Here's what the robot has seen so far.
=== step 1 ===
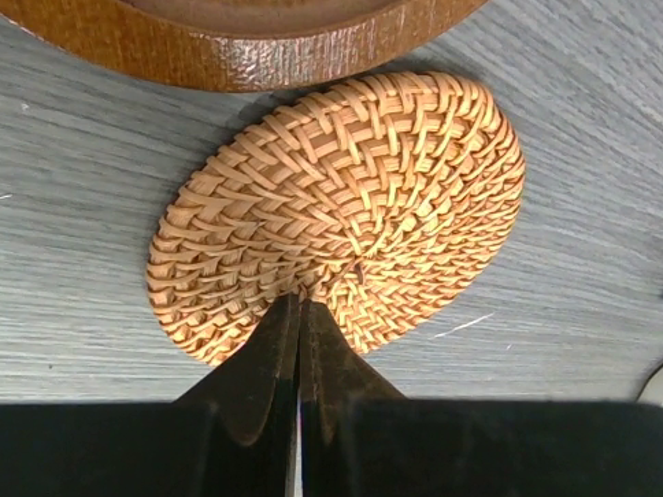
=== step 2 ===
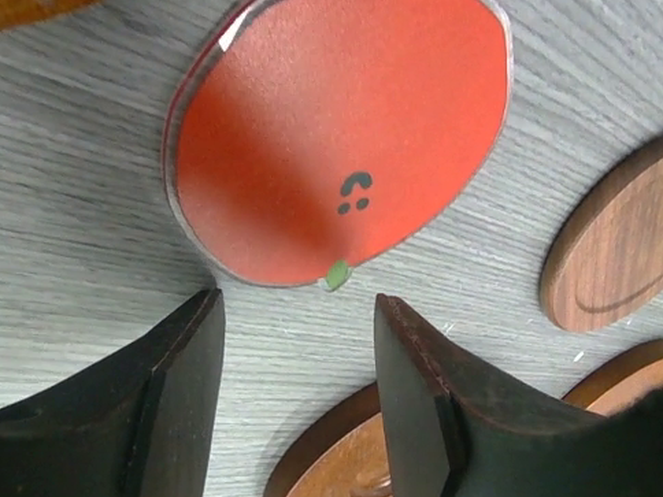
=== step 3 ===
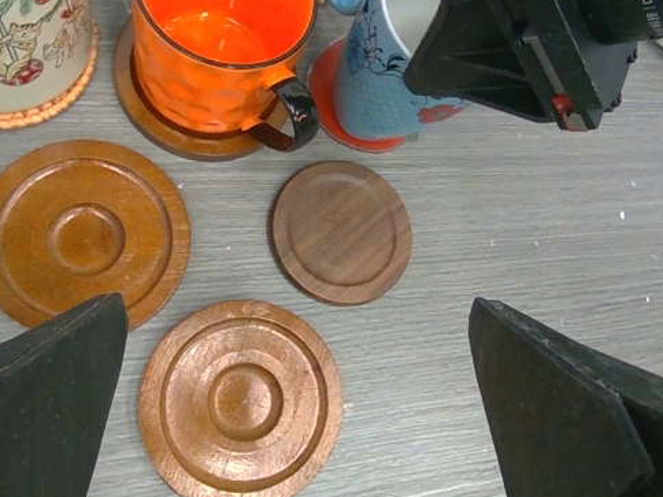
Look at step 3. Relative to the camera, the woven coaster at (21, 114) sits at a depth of 31.2 cm.
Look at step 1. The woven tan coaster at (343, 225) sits 13.5 cm from the camera.
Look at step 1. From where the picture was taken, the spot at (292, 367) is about 10.0 cm away.
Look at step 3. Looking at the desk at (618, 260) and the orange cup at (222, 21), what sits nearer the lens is the orange cup.
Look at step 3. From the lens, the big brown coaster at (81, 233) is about 31.0 cm away.
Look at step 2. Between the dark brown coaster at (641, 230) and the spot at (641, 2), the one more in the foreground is the spot at (641, 2).
